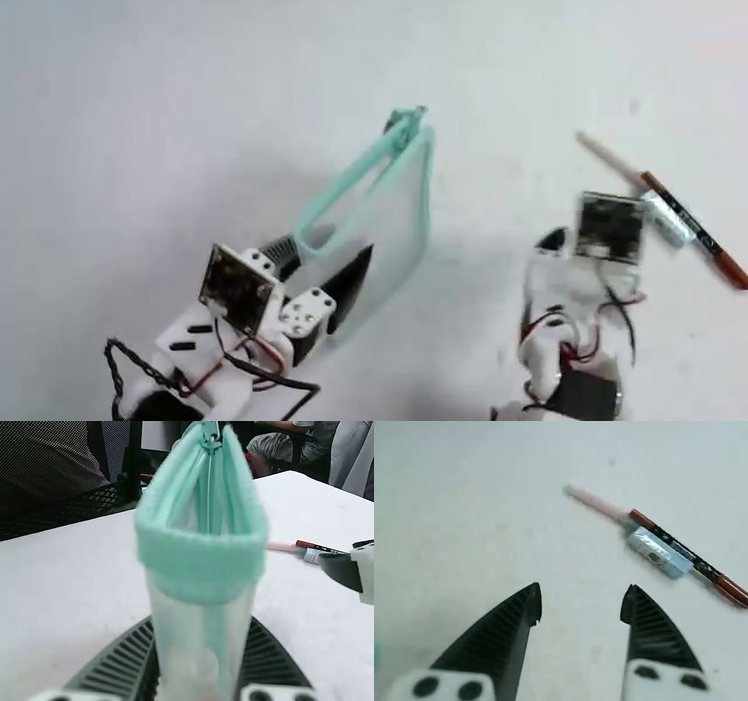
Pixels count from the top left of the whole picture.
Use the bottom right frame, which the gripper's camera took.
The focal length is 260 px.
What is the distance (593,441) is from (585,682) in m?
0.309

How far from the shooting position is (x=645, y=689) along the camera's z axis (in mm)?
73

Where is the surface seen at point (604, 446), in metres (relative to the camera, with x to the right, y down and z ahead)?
(0.051, -0.160, 0.367)

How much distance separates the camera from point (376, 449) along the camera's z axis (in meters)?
0.309

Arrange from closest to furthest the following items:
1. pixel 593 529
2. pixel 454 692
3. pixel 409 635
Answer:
pixel 454 692
pixel 409 635
pixel 593 529

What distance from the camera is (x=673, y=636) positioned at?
97mm

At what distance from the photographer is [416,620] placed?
21.7 cm

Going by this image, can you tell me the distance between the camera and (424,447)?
0.322 metres

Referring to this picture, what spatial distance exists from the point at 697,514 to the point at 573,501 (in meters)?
0.149

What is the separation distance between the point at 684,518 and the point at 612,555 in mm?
106

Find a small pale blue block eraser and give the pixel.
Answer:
[657,553]

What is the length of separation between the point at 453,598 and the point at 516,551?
7.2 cm

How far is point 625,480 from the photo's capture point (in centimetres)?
33.4

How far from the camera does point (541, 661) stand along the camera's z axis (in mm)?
214

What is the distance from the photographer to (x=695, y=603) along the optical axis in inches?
10.31

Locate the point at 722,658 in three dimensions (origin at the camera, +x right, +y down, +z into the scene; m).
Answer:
(0.138, 0.087, 0.235)

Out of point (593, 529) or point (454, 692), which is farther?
point (593, 529)

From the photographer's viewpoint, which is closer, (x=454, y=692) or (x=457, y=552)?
(x=454, y=692)

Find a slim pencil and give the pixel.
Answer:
[689, 559]
